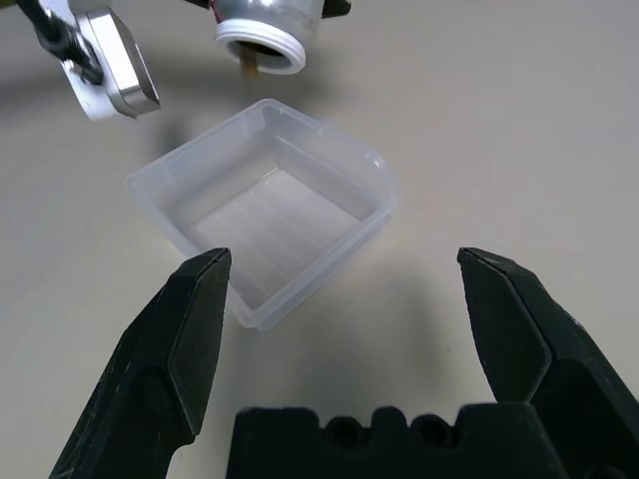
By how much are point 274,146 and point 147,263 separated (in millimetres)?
106

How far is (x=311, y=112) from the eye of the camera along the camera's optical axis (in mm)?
305

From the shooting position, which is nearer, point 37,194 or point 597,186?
point 597,186

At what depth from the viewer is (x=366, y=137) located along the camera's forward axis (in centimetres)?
27.0

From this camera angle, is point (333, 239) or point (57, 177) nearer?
point (333, 239)

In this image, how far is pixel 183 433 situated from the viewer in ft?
0.270

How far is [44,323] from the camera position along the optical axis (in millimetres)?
205

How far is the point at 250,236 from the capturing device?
22.4cm

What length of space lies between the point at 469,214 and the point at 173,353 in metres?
0.177

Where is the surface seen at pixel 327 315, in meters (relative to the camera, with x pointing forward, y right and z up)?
(0.183, 0.007, -0.036)

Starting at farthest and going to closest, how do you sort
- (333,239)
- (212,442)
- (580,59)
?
(580,59)
(333,239)
(212,442)

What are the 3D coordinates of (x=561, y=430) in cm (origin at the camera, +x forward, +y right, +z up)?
(7.7, 4.9, -3.8)

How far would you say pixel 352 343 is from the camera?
172 millimetres

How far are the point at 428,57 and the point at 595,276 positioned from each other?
24.1cm

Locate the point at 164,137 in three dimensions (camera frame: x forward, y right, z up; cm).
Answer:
(31.5, -12.0, 8.1)

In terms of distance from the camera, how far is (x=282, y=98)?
12.90 inches

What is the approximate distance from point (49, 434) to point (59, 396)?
0.053 ft

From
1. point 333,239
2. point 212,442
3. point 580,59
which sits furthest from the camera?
point 580,59

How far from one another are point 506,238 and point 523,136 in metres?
0.090

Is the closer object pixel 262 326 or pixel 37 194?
pixel 262 326

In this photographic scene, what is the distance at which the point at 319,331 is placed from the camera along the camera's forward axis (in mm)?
179

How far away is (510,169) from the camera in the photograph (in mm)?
228

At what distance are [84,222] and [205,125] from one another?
118mm
